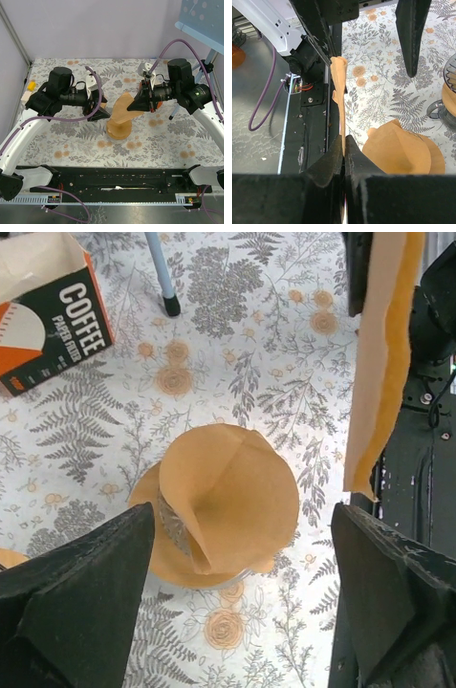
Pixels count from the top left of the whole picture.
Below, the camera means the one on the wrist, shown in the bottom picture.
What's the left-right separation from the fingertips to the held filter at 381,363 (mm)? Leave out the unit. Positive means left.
-34
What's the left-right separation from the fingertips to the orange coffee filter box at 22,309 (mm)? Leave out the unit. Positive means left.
211
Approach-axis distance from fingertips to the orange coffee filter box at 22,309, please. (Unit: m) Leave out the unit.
0.276
